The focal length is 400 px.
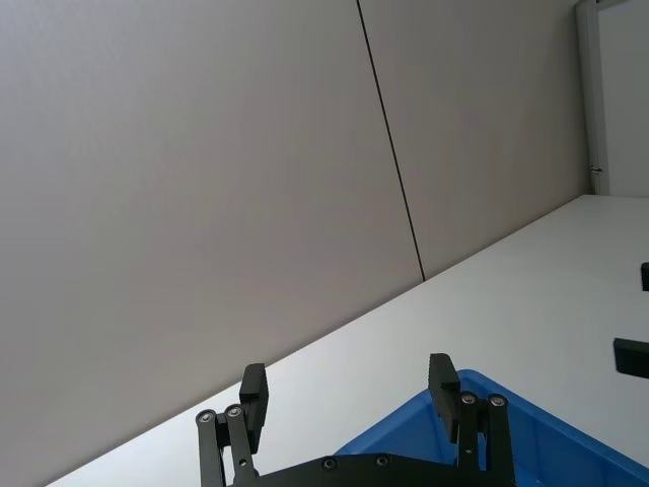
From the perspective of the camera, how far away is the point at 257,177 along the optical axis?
514 millimetres

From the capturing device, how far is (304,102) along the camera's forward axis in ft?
1.733

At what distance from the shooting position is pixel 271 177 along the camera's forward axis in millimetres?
523

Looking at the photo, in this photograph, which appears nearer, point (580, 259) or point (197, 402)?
point (197, 402)

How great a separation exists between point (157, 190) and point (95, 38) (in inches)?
6.61

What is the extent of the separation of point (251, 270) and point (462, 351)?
282 mm

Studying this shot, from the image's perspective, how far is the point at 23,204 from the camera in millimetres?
406

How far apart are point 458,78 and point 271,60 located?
0.308 m

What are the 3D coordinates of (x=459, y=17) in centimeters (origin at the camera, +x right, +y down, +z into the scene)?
(20.5, -33.7, 60.8)

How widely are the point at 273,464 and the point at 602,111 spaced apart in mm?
771

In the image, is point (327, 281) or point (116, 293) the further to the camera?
point (327, 281)

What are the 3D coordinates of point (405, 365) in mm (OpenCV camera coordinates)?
(94, 154, 478)

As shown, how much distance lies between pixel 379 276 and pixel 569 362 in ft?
0.929

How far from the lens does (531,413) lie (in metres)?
0.281

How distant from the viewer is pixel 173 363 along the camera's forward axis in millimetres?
500

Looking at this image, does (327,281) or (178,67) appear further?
(327,281)

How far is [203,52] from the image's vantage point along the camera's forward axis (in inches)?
18.28

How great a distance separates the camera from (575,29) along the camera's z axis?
710mm

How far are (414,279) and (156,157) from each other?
42.6 cm

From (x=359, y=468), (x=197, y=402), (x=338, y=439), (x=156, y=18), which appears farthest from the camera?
(x=197, y=402)

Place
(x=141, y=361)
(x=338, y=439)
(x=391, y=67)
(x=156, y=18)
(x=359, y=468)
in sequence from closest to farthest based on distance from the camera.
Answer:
(x=359, y=468) < (x=338, y=439) < (x=156, y=18) < (x=141, y=361) < (x=391, y=67)

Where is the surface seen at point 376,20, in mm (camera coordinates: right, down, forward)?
(71, -303, 555)

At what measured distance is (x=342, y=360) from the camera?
522 millimetres
